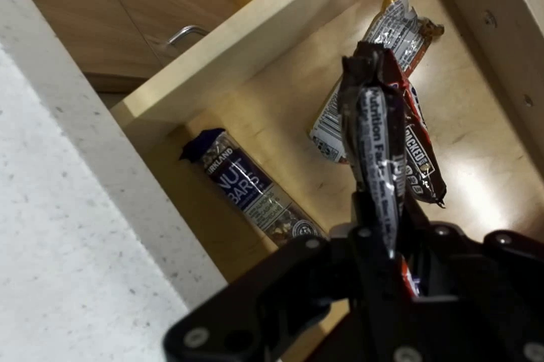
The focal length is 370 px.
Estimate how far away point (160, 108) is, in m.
0.227
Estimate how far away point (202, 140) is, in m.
0.292
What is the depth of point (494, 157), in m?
0.278
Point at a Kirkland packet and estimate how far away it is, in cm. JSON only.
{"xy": [371, 102], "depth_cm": 13.4}
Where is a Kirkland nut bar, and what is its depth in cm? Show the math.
Pixel: (213, 150)
Endpoints: (238, 207), (267, 175)
Apparent span = √((267 - 238)² + (207 - 175)²) = 43 px
Real span ≈ 3.4 cm
Distance = focal length × real span / apparent span = 370 × 3.4 / 43 = 29.3 cm
